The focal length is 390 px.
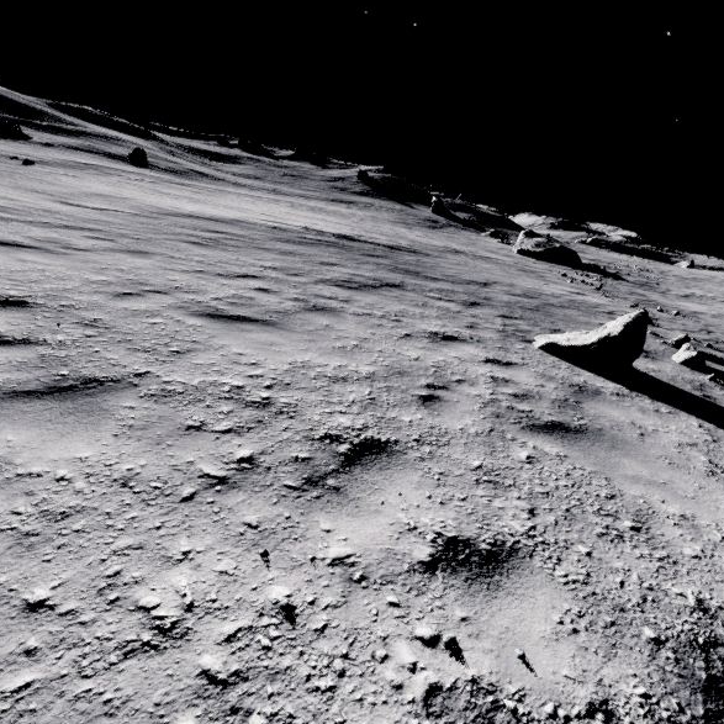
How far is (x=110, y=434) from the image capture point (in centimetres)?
253

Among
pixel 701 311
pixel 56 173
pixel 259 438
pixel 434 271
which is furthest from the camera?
pixel 701 311

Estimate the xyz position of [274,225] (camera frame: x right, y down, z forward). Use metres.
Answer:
(-3.87, -6.09, 17.37)

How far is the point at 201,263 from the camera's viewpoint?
26.3 ft

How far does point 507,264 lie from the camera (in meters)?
23.4

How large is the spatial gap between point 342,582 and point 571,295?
56.7ft

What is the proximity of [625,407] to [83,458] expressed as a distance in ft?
19.3

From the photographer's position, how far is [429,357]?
5.43 metres

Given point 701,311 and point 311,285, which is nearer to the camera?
point 311,285

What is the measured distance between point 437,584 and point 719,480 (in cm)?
356

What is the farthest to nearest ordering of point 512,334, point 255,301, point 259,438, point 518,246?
point 518,246, point 512,334, point 255,301, point 259,438

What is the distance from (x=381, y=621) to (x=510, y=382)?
13.0 feet

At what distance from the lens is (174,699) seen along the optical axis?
1.33 metres

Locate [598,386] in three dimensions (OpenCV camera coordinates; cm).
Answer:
(354, 36, 586)

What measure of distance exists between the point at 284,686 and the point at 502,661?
91cm

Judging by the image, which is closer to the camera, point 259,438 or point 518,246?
point 259,438

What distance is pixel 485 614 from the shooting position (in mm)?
1884

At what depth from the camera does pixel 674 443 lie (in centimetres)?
442

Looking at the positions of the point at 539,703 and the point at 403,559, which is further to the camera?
the point at 403,559

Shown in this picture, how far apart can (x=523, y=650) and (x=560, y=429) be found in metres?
2.77

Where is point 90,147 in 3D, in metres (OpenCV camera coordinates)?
(-27.34, -21.72, 39.54)

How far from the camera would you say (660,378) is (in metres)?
7.24

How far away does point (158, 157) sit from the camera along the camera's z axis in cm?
4720
